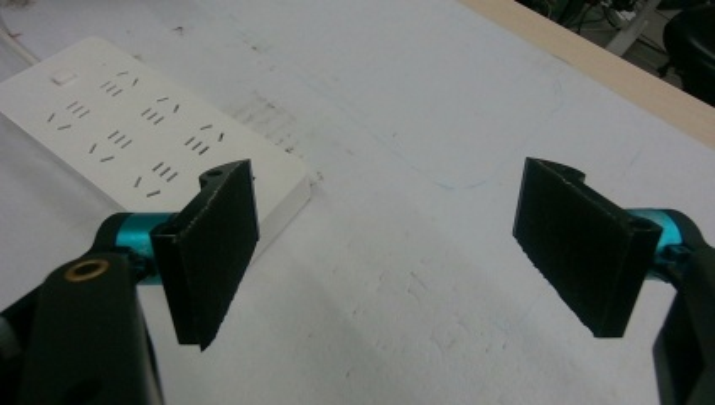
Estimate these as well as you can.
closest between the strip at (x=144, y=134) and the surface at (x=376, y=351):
The surface at (x=376, y=351).
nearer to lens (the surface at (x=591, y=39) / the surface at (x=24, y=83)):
The surface at (x=24, y=83).
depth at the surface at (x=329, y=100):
29.9 centimeters.
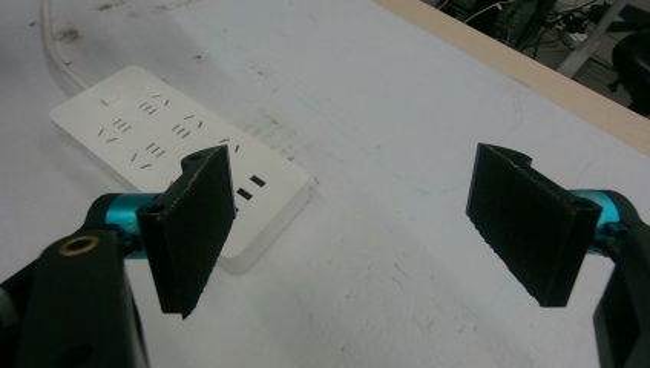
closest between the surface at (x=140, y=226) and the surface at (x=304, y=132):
The surface at (x=140, y=226).
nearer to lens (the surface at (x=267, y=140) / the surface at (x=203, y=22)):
The surface at (x=267, y=140).
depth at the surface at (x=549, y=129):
32.3 centimeters.
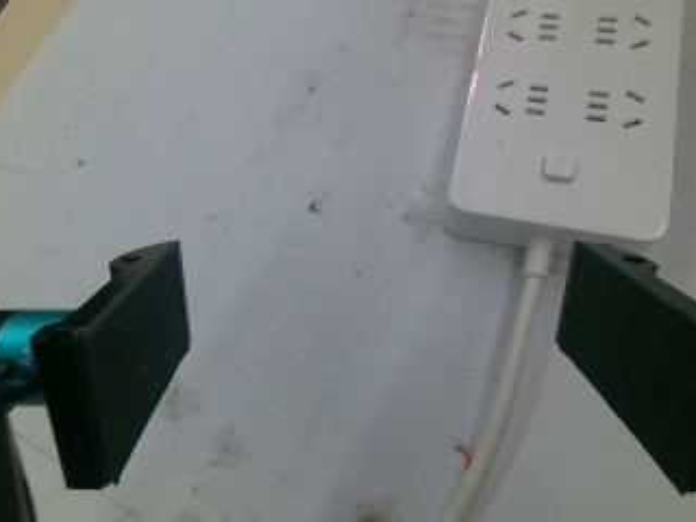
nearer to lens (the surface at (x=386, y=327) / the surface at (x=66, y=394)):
The surface at (x=66, y=394).
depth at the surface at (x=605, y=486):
18.7 centimeters.
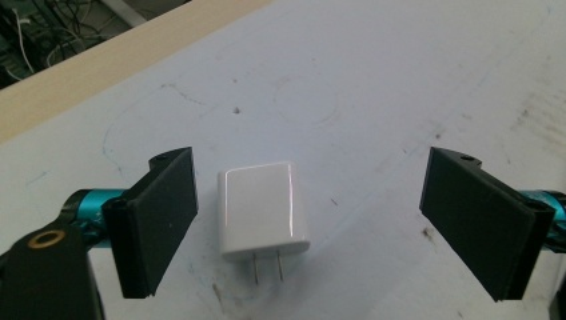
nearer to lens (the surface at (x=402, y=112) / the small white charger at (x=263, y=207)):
The small white charger at (x=263, y=207).
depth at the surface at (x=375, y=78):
23.9 centimeters.
